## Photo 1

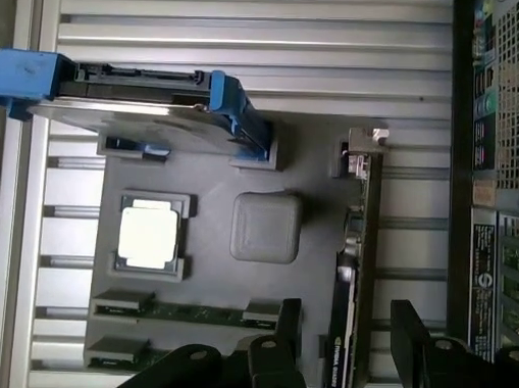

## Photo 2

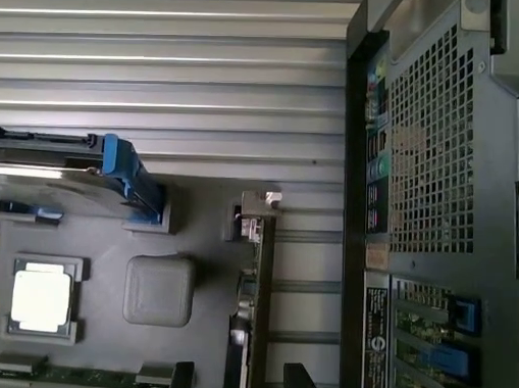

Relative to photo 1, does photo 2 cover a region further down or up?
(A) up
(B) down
(A) up
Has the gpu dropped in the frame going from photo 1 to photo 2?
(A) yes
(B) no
(A) yes
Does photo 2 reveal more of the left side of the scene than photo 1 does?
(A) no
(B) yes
(A) no
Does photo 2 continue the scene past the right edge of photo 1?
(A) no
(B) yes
(B) yes
